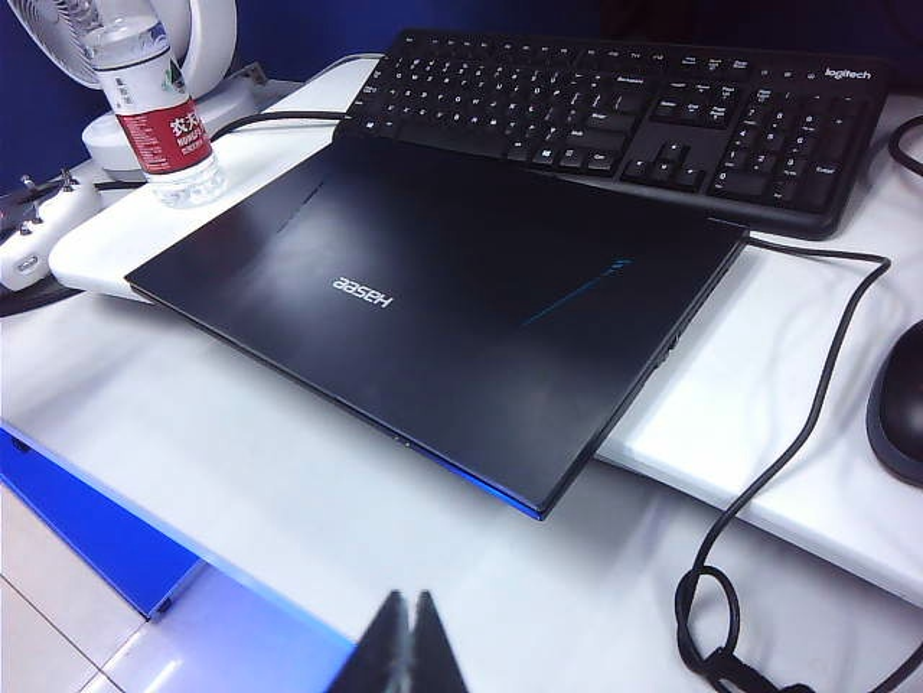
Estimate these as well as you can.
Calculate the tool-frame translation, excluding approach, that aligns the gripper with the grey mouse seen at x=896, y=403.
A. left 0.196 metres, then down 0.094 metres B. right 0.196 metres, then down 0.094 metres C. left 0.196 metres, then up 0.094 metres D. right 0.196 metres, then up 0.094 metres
B.
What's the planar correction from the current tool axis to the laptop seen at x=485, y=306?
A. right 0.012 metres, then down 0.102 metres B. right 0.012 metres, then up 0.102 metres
A.
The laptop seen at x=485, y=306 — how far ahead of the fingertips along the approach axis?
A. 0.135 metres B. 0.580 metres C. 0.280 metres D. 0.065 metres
C.
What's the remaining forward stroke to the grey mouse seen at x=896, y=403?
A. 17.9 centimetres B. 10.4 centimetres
A.
